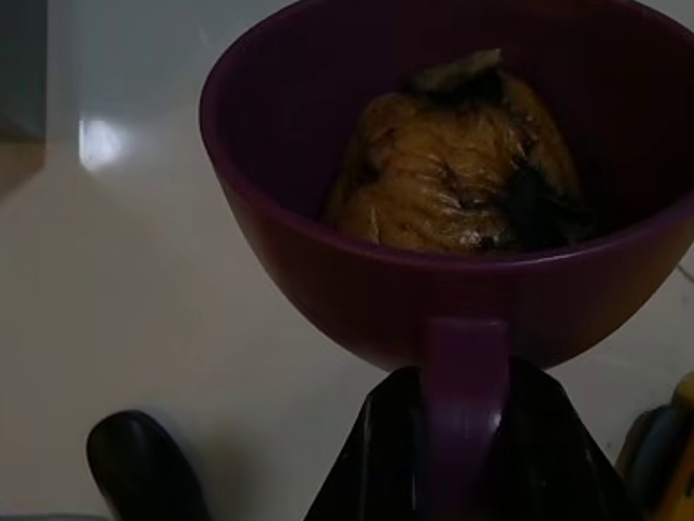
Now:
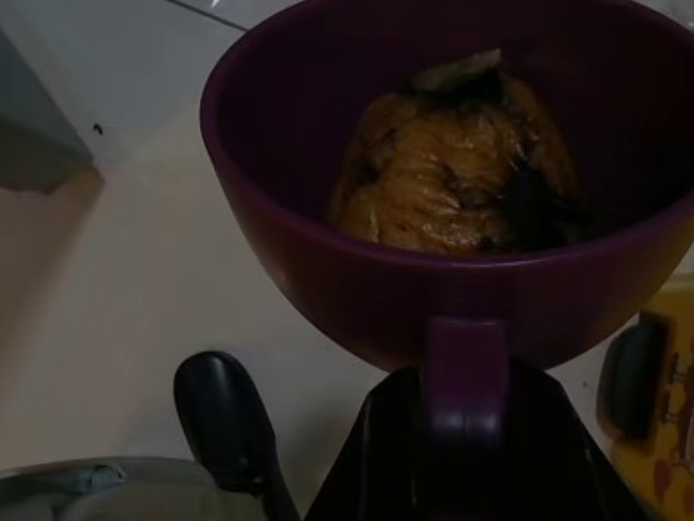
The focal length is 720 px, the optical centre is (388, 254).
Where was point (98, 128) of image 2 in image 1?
hidden
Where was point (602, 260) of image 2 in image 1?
on the gripper
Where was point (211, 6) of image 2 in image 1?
hidden
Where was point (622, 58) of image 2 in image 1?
moved
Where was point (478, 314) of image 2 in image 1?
on the gripper
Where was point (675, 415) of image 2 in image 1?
out of view
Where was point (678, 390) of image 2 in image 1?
out of view
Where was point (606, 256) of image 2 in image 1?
on the gripper
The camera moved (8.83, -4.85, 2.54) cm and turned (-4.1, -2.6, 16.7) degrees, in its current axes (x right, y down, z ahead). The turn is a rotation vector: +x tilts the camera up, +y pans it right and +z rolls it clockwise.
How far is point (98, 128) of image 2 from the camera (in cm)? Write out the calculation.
Match in image 1: hidden, so can't triangulate
Depth ≈ 63.0 cm
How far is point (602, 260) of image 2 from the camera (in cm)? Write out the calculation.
Match in image 1: it moves with the camera, so can't triangulate
Depth ≈ 9.3 cm
